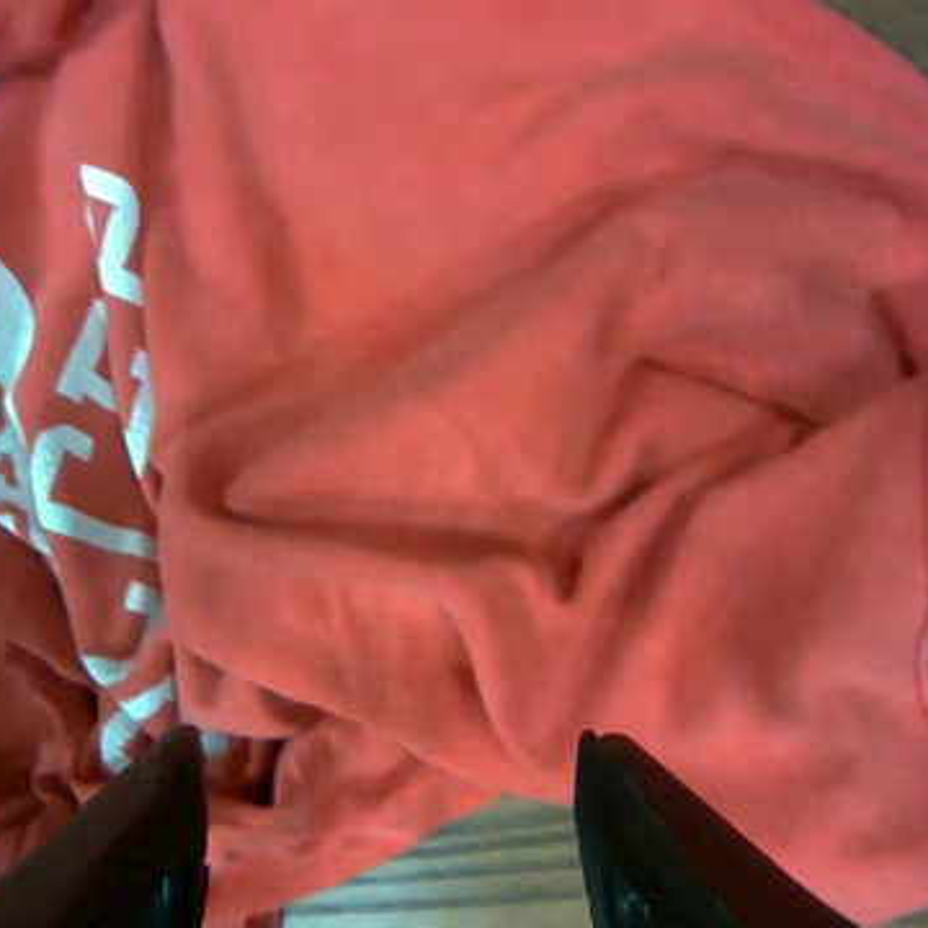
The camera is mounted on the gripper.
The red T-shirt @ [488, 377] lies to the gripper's right.
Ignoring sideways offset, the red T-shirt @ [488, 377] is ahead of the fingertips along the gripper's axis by 0.129 m.
